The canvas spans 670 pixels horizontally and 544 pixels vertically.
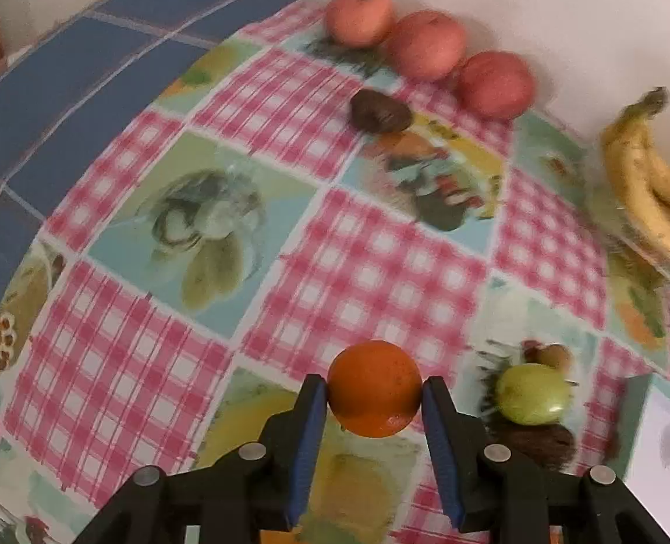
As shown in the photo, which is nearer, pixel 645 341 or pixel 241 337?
pixel 241 337

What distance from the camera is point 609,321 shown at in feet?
0.780

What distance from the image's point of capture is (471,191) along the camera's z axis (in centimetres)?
25.9

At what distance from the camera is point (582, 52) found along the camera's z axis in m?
0.265

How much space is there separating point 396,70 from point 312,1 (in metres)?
0.171

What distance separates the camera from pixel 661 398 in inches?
8.12

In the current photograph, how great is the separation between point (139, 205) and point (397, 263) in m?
0.174

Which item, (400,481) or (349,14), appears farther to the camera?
(349,14)

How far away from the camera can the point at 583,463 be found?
19.0 cm

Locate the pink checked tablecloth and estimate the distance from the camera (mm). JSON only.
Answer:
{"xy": [364, 277], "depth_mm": 217}

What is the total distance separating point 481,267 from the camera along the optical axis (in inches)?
9.19

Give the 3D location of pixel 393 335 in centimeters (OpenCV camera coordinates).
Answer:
(3.4, 3.7, 20.6)

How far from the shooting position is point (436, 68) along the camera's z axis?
286mm

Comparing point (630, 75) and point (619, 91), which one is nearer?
point (630, 75)

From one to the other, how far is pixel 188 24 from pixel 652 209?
494 millimetres

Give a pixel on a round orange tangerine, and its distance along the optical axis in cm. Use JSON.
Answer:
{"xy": [374, 388], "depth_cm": 11.4}

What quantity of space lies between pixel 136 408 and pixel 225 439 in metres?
0.053

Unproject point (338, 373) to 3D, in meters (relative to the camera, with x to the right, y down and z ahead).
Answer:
(0.001, 0.034, 0.118)

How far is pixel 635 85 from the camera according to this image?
252 millimetres
